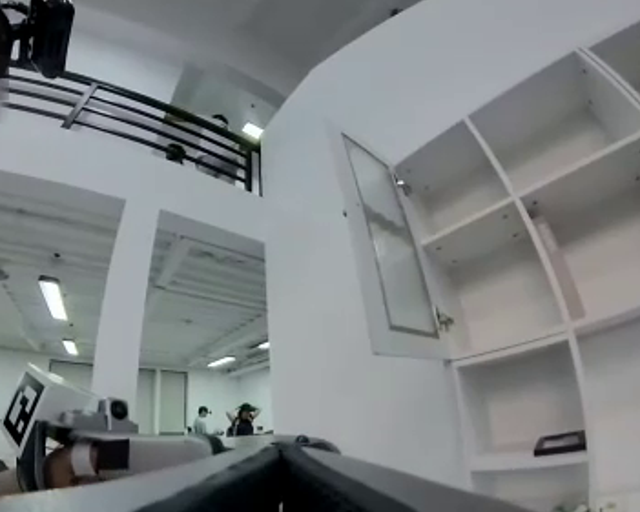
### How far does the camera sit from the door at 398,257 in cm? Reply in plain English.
The camera is 64.5 cm from the door at 398,257.

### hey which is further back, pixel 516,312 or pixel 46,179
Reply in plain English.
Pixel 46,179 is deeper.

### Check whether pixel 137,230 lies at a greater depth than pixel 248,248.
No.

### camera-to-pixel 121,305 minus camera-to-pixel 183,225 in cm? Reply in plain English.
Something like -57.0 cm.

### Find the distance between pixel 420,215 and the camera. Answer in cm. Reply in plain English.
89.5 cm or so.

